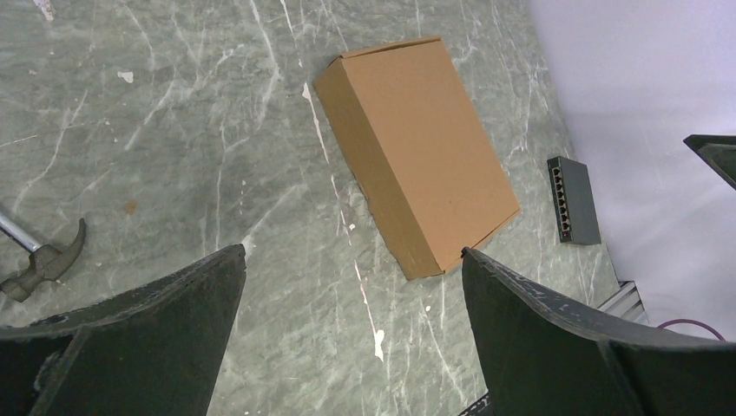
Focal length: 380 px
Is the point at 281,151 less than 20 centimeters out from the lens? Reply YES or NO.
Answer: NO
